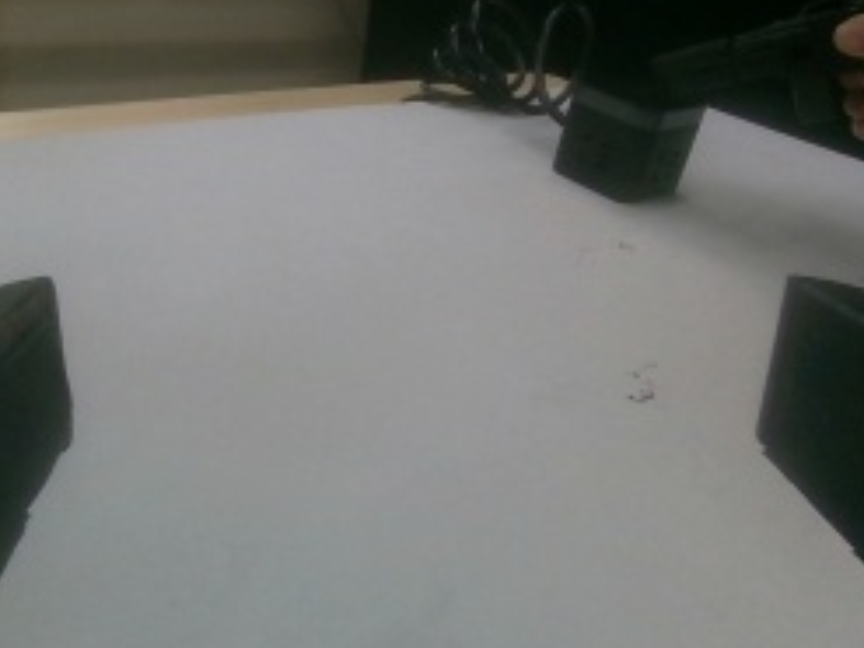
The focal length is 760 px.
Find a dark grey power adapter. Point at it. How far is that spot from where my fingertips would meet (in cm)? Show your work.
Where the fingertips would meet: pixel (400, 310), depth: about 11.4 cm
Dark grey power adapter: pixel (627, 145), depth: about 42.6 cm
Ahead = object depth - fingertip depth = 42.6 - 11.4 = 31.2 cm
Right of the fingertips: about 15.4 cm
Down from the fingertips: about -7.2 cm
Distance = sqrt(ahead^2 + right^2 + down^2) = sqrt(31.2^2 + 15.4^2 + (-7.2)^2) = 35.5 cm
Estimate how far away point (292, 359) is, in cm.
26.8
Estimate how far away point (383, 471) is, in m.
0.225
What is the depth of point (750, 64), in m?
0.391
